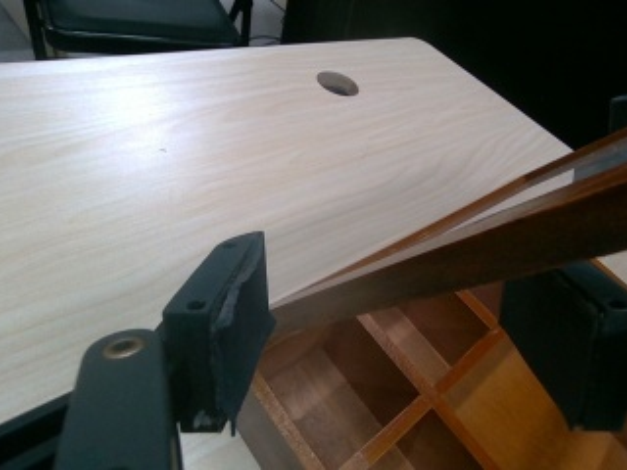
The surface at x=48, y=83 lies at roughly 34.7 cm from the camera.
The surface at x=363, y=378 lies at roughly 23.0 cm from the camera.
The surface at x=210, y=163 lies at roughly 33.4 cm from the camera.
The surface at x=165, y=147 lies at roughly 33.3 cm from the camera.
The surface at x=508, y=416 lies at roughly 24.8 cm from the camera.
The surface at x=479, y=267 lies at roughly 7.1 cm from the camera.
